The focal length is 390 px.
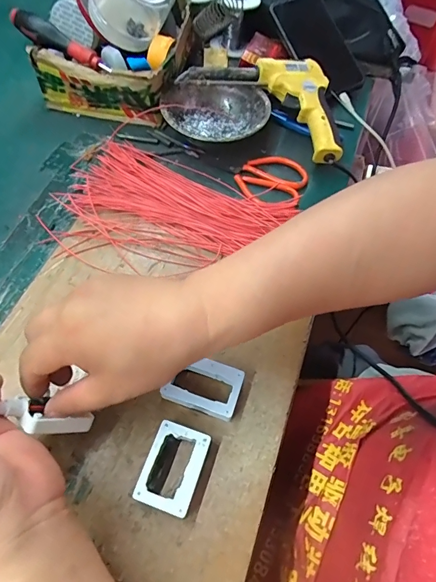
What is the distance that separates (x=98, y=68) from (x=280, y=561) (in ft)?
1.801

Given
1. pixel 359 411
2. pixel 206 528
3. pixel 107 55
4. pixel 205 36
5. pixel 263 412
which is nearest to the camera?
pixel 206 528

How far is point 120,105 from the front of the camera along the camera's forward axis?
18.46 inches

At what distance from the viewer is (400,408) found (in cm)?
37.8

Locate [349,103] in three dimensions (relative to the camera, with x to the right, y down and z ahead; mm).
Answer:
(174, -247, 507)

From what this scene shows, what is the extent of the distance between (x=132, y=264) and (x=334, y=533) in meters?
0.300

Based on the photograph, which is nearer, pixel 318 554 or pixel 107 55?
pixel 318 554

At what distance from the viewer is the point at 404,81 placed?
1.823ft

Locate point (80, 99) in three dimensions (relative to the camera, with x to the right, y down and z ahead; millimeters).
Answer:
(-169, -234, 472)

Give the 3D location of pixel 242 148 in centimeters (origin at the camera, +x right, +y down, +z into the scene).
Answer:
(3.0, -17.2, 46.5)

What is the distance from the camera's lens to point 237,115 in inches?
19.54

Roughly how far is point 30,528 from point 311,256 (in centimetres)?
21.8

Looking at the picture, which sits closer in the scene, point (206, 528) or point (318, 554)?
point (206, 528)

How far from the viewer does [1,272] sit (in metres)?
0.373

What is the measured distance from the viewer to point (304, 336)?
1.152 ft

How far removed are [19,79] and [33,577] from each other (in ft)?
1.870

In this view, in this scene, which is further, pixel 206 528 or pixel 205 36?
pixel 205 36

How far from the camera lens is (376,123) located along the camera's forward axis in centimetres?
63.4

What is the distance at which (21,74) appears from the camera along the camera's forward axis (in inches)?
20.76

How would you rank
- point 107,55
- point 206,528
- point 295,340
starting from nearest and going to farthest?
point 206,528 → point 295,340 → point 107,55

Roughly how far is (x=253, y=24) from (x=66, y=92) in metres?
0.288

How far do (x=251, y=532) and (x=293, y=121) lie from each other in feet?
1.450

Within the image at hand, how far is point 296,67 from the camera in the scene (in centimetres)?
48.1
